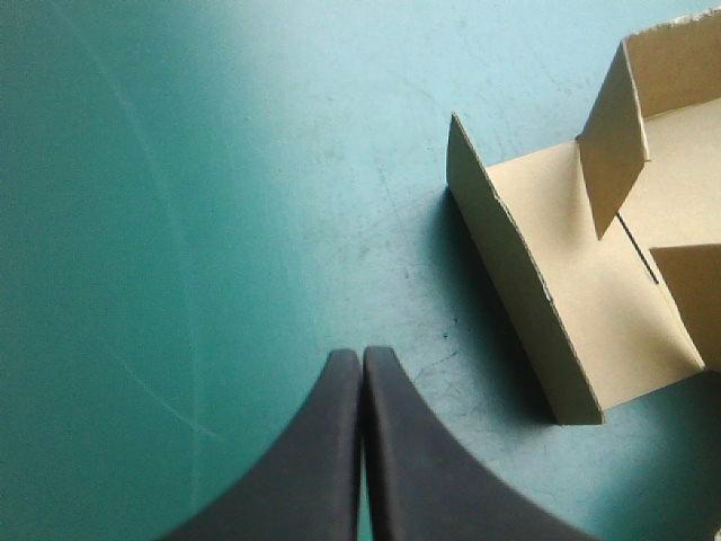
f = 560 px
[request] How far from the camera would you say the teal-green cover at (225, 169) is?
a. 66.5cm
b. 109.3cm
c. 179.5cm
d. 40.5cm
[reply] d. 40.5cm
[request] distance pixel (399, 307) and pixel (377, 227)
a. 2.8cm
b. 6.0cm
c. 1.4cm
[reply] b. 6.0cm
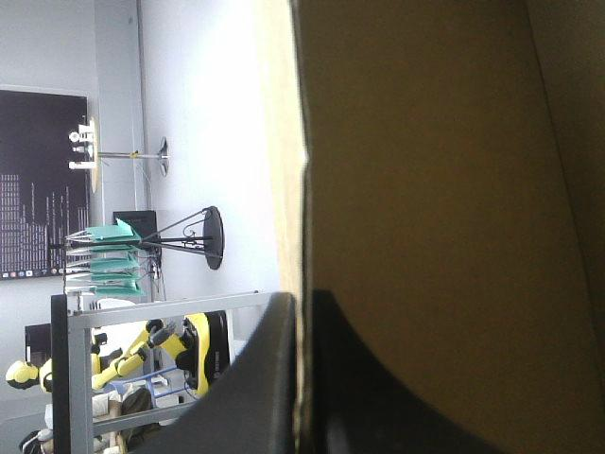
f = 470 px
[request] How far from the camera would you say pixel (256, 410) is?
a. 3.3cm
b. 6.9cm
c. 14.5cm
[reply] b. 6.9cm
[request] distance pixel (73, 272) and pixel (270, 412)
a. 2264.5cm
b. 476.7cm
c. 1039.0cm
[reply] b. 476.7cm
